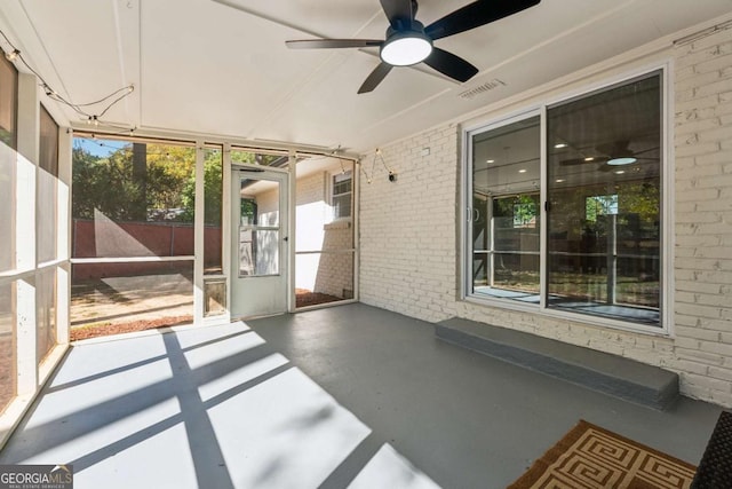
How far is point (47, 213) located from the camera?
3260 millimetres

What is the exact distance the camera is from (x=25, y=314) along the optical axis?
2.52 meters

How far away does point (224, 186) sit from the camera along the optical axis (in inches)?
187

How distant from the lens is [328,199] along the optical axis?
7.04 metres

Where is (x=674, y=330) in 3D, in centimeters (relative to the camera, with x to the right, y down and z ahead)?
(243, 68, 261)

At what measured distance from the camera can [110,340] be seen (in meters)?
3.96

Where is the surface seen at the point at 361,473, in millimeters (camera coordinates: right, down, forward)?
(-21, 1203, 1736)

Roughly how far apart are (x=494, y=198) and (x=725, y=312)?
2272 millimetres

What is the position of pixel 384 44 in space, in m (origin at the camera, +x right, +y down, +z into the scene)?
(0.12, -1.24, 2.05)

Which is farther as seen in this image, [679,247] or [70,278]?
[70,278]

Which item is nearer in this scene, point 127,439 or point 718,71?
point 127,439

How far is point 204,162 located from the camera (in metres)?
4.69

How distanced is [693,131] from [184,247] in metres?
5.46

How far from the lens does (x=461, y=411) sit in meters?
2.36

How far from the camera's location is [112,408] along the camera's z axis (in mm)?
2406

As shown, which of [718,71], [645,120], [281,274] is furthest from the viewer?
[281,274]

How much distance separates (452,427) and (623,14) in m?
3.06

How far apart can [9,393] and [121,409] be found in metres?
0.82

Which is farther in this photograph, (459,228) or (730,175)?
(459,228)

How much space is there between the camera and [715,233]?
2414mm

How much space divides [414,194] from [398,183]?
41 centimetres

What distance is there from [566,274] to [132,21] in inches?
165

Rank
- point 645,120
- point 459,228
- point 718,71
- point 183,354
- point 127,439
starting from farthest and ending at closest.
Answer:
point 459,228 → point 183,354 → point 645,120 → point 718,71 → point 127,439
